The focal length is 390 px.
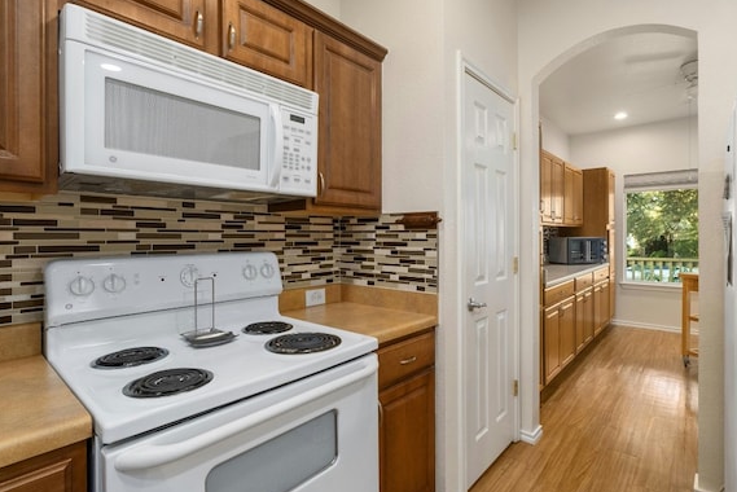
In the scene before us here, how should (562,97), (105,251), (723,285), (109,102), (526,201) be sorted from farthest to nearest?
(562,97) > (526,201) > (723,285) > (105,251) > (109,102)

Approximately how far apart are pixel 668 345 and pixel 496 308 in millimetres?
3406

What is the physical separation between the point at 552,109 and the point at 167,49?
4.24m

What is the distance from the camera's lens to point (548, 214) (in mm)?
3818

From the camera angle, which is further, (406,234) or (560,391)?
(560,391)

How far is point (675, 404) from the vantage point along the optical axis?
2.67 meters

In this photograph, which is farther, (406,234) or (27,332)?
(406,234)

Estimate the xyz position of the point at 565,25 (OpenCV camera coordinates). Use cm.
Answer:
(111, -125, 213)

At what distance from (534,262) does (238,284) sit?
1673mm

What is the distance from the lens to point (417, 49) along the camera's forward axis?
1736mm

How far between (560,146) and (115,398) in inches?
216

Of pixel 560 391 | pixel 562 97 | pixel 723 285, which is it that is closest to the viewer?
pixel 723 285

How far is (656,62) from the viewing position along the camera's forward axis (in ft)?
10.2

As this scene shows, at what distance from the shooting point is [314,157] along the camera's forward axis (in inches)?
59.6

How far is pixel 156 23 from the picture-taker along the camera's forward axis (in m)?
1.18

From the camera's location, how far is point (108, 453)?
2.52 feet

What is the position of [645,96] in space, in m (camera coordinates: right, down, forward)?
(2.87, -1.55, 3.86)

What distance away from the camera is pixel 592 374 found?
10.8 ft

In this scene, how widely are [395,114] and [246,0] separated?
0.76m

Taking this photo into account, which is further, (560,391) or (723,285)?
(560,391)

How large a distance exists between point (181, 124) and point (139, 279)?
534 millimetres

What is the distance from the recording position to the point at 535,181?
226 centimetres

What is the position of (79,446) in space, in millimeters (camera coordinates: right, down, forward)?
(-575, 400, 793)
